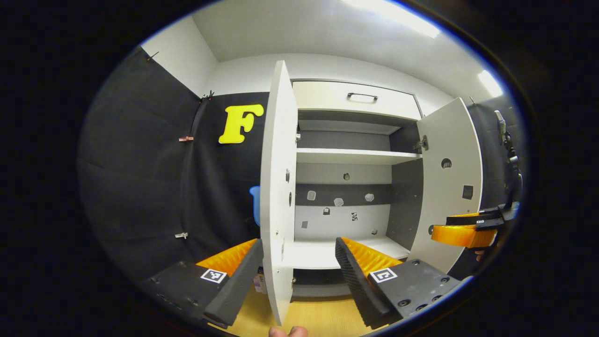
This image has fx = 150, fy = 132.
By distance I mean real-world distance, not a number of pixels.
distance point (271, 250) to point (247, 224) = 64.9 centimetres
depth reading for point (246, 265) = 9.2 centimetres
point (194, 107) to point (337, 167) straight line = 105.4 centimetres
